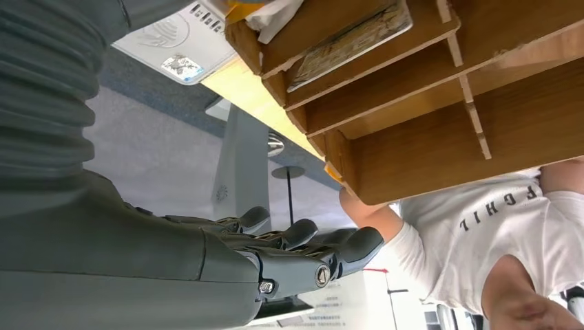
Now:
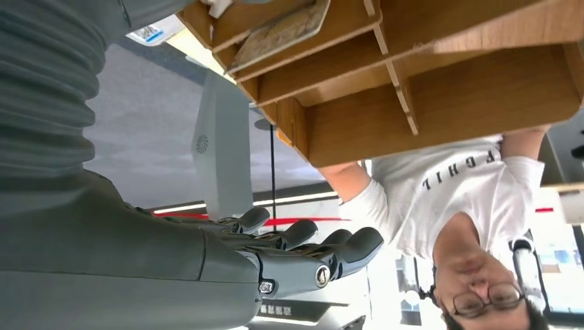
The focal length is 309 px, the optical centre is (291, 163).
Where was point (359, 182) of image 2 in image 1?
[392, 226]
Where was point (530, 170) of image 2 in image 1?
[579, 205]
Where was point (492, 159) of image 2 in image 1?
[533, 195]
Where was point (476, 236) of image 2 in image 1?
[530, 282]
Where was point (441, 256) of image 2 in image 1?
[492, 307]
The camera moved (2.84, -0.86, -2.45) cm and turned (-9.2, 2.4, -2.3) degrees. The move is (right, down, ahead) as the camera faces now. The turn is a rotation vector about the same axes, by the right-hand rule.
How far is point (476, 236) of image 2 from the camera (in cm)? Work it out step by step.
In image 1: (530, 282)
Lens distortion: small
Without the rotation = (530, 282) rotated by (9.2, -2.4, 2.3) degrees = (496, 234)
Disparity in x = 496 − 476 = 20 px
Pixels from centre = 496 − 291 = 205 px
Depth = (focal length × move right − pixels from centre × move ahead) ÷ disparity = (309 × 2.84 − 205 × (-2.45)) ÷ 20 = (877.56 − (-502.25)) ÷ 20 = 1379.81 ÷ 20 = 69.0 cm
